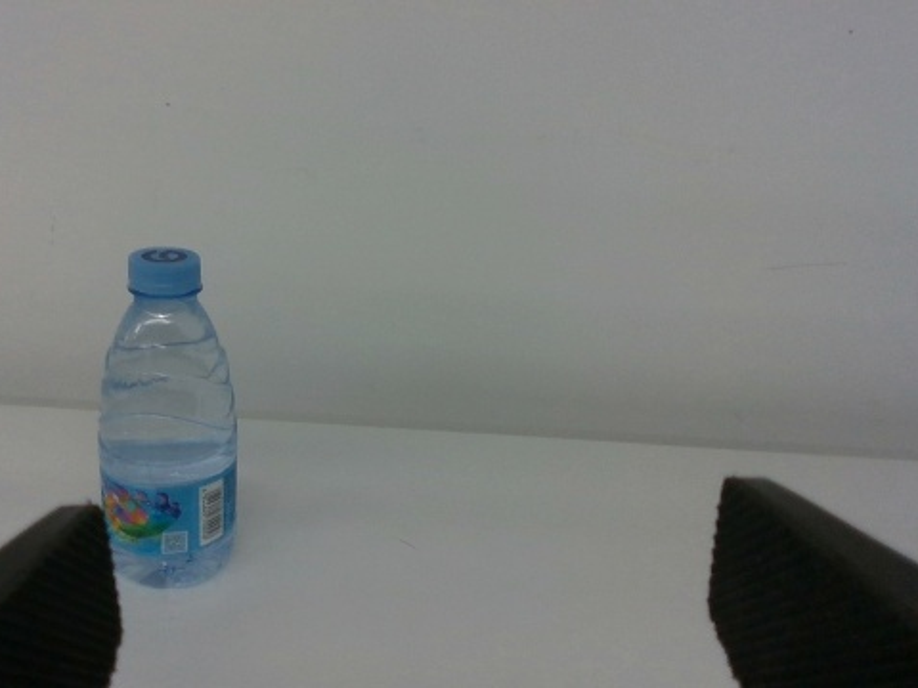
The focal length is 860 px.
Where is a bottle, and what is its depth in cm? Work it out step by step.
Position in the image: (165, 394)
Edges: (168, 247), (168, 585)
Span in pixels = 585 - 247 = 338 px
Actual span: about 16.7 cm
Distance from the camera = focal length * actual span / span in pixels = 860 * 16.7 / 338 = 42.5 cm
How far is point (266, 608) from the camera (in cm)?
42.7
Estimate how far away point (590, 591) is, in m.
0.467
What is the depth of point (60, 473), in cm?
52.5
